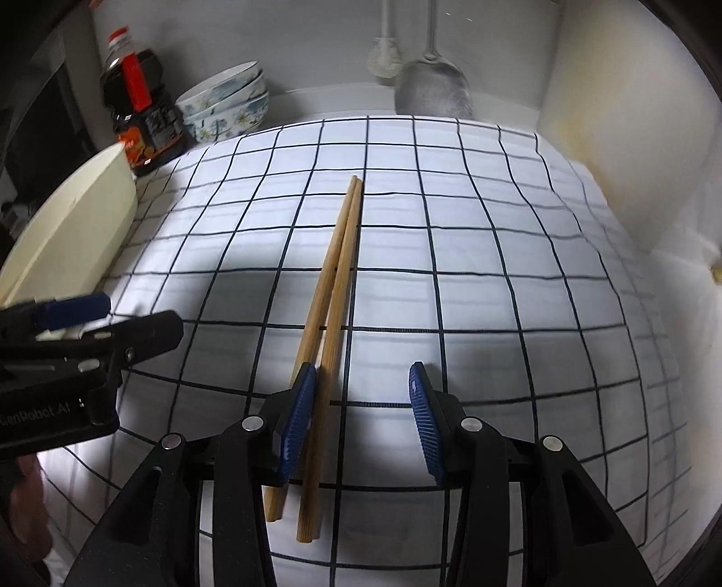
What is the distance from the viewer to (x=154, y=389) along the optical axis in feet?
0.407

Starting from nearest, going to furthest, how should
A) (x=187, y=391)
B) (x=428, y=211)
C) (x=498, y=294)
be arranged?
(x=187, y=391), (x=498, y=294), (x=428, y=211)

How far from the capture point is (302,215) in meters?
0.192

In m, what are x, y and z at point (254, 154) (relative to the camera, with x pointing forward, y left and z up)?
(0.239, 0.111, 0.158)

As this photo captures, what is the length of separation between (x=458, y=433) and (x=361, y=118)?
0.951 ft

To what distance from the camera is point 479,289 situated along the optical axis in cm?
15.3

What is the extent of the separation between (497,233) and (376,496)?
177 mm

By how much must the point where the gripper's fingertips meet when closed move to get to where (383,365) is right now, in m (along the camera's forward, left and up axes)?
(0.002, -0.009, 0.009)

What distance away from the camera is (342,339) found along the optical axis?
5.47 inches

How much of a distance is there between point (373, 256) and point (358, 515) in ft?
0.461

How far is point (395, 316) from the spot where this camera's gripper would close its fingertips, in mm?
39

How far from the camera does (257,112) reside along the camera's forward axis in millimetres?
259

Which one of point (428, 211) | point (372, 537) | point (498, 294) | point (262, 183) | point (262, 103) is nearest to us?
point (372, 537)

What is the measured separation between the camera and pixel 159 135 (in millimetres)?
252

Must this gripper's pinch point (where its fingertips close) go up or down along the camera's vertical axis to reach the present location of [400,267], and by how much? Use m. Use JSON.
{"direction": "up", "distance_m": 0.060}

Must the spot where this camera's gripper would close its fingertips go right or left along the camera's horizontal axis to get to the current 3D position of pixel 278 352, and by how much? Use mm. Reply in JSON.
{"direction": "left", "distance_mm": 44}

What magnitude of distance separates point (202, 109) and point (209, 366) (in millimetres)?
288

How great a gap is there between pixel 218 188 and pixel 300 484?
0.257 m

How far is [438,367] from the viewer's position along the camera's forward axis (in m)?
0.130

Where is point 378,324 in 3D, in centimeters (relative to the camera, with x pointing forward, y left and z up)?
(14.3, -0.8, -0.8)

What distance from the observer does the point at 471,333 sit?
0.138 metres

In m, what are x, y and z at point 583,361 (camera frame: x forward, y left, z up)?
(0.122, -0.129, -0.031)

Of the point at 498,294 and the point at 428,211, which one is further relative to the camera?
the point at 428,211

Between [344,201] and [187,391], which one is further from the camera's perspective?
[344,201]

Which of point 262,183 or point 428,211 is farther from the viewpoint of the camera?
point 262,183

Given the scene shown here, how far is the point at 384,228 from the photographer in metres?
0.181

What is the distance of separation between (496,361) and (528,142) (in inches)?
10.05
